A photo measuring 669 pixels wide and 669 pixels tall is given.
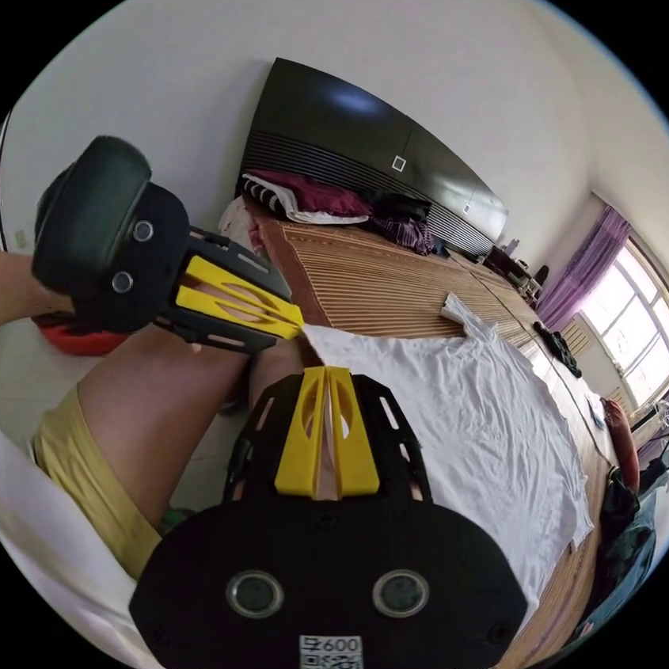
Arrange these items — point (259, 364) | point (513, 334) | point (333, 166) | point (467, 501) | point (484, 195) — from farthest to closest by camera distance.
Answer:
point (484, 195) > point (333, 166) > point (513, 334) > point (259, 364) > point (467, 501)

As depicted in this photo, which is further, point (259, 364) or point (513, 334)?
point (513, 334)

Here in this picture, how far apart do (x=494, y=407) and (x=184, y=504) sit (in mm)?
946

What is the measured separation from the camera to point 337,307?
1.536 feet

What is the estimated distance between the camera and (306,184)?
0.778 metres

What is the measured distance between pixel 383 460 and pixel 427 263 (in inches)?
42.07

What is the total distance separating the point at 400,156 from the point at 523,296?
2134 millimetres

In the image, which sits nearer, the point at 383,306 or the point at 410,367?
the point at 410,367

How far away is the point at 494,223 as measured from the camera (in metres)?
1.897

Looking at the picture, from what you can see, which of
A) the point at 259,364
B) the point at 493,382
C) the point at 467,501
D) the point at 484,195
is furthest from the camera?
the point at 484,195

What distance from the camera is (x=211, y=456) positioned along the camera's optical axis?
0.640 meters

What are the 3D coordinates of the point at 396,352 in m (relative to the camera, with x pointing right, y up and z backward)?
(0.121, -0.035, -0.426)

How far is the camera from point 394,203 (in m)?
1.052

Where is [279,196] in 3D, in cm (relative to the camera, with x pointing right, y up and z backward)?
(-19.0, 48.0, -67.8)

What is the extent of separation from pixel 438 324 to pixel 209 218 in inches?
54.23

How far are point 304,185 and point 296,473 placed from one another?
0.918 m

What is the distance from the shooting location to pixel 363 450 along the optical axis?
0.068m

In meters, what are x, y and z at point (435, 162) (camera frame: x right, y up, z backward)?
(0.733, 1.243, -1.241)

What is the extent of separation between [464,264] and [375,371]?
1407 millimetres

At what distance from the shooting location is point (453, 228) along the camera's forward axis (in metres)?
1.725

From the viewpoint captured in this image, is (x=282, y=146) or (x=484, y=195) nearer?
(x=282, y=146)

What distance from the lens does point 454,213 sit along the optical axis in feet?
5.294

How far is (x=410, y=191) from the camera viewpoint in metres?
1.346
